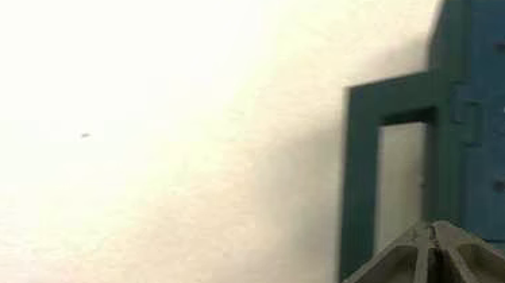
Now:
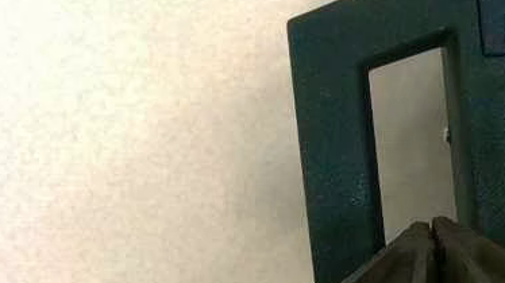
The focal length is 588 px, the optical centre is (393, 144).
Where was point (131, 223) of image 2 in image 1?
[202, 211]
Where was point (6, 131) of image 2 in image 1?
[132, 138]
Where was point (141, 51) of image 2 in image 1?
[233, 100]
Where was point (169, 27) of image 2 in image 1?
[254, 88]
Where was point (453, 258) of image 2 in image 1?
on the gripper
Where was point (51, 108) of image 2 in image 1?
[166, 127]
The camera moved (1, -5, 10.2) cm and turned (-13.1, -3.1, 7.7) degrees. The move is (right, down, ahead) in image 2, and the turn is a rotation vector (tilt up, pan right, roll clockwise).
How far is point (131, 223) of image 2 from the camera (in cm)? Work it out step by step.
In image 1: (202, 211)
Lens distortion: small
With the camera's turn undone = (202, 211) rotated by (13.1, 3.1, -7.7) degrees = (239, 99)
Parallax in y = 99 - 223 = -124 px
Pixels from centre = 99 - 144 = -45 px
Depth = (focal length * move down - pixels from centre * move ahead) / parallax = (588 * (-5) - (-45) * 10.2) / (-124) = (-2940 - (-459)) / (-124) = -2481 / (-124) = 20.0 cm
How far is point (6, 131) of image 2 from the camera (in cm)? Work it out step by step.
In image 1: (132, 138)
Lens distortion: small
With the camera's turn undone = (132, 138) rotated by (13.1, 3.1, -7.7) degrees = (157, 36)
Parallax in x = 157 - 6 = 151 px
Pixels from centre = 157 - 393 = -236 px
Depth = (focal length * move right - pixels from centre * move ahead) / parallax = (588 * 1 - (-236) * 10.2) / 151 = (588 - (-2407.2)) / 151 = 2995.2 / 151 = 19.8 cm
